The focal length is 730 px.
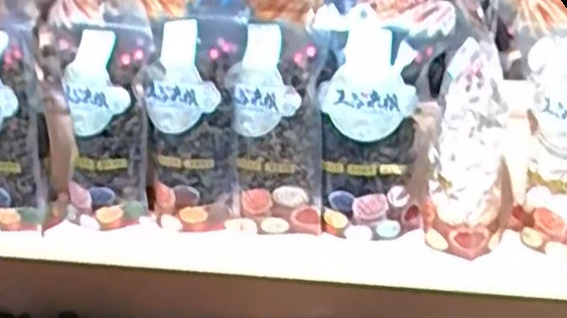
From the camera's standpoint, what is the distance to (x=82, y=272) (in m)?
0.614

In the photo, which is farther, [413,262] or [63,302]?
[63,302]

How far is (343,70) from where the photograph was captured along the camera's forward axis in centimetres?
58.0

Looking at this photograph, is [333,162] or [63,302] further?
[63,302]

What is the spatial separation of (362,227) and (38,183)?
10.76 inches

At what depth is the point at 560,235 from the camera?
1.844ft

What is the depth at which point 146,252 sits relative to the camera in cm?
60.3

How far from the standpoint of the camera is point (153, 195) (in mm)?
633

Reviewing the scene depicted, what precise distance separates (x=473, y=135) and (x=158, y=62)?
0.262 m

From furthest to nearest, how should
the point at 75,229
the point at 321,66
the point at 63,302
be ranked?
the point at 63,302 > the point at 75,229 > the point at 321,66

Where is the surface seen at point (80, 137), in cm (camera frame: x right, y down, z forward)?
(-17.2, -1.8, 61.0)

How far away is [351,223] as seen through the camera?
23.61 inches

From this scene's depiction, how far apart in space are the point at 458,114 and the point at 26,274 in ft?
1.305

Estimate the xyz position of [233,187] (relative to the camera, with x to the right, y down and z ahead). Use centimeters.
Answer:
(-4.3, 2.4, 61.8)

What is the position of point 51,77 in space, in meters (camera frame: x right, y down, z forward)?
(-0.222, -0.078, 0.692)

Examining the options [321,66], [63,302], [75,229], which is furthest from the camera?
[63,302]

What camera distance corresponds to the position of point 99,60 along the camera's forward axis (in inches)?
24.17

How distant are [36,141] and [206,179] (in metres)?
0.145

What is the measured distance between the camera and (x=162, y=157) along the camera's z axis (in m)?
0.615

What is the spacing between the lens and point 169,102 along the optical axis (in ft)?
1.983

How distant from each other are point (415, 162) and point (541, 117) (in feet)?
0.341

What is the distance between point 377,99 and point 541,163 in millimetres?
133
